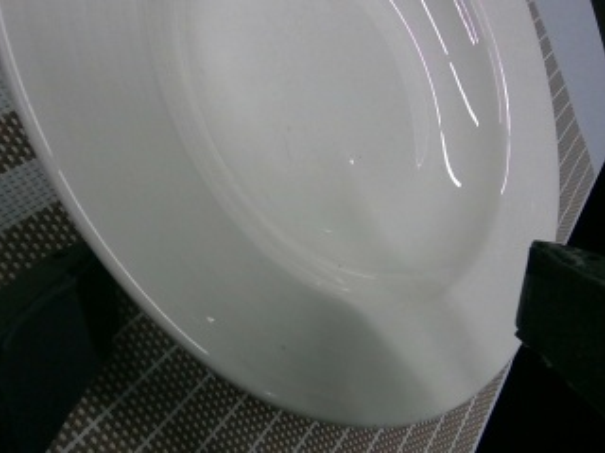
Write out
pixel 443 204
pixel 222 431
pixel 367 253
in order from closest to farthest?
1. pixel 222 431
2. pixel 367 253
3. pixel 443 204

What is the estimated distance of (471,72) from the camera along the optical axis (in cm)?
18.0

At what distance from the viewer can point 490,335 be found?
5.44 inches

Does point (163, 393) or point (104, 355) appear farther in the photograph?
point (163, 393)

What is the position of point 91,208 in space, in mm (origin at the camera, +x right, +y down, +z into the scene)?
(-36, -3, 67)

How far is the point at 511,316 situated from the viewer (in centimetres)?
14.6

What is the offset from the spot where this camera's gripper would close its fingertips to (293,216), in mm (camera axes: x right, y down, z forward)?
(-5, -10, 15)

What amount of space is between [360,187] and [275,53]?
0.176 ft

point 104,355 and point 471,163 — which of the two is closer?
point 104,355

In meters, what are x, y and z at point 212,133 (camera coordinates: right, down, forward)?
(-0.024, -0.025, 0.109)

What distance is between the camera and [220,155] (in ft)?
0.36

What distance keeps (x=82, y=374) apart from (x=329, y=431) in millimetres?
92

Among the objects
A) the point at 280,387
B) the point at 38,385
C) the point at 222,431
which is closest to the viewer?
the point at 38,385

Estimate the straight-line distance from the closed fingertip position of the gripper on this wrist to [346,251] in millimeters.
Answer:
26

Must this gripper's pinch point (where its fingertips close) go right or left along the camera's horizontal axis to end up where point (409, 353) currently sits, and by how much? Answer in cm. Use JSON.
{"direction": "right", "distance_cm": 2.7}

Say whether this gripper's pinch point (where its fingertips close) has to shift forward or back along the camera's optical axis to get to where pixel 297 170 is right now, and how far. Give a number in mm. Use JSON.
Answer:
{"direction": "forward", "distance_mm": 19}

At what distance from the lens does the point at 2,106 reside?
3.51 inches

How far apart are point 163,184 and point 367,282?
0.07 meters

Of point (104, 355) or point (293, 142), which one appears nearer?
point (104, 355)

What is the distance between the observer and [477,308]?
141 millimetres

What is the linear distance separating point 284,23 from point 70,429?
12.9 cm

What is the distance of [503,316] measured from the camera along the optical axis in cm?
14.5

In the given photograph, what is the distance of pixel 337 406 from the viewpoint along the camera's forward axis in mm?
95

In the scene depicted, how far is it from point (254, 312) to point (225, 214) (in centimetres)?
2.3

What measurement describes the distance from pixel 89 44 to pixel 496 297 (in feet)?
0.47

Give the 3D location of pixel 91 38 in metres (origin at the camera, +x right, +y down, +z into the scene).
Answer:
(-0.039, -0.035, 0.074)

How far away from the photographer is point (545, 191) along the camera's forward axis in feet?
0.58
